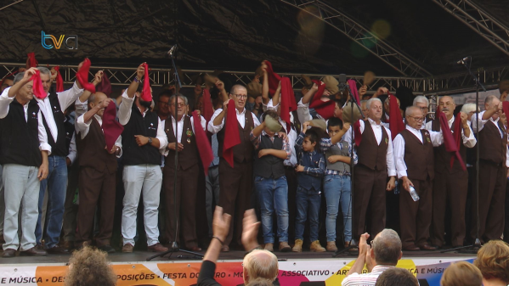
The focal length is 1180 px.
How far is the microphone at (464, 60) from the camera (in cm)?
1264.1
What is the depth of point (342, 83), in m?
11.617
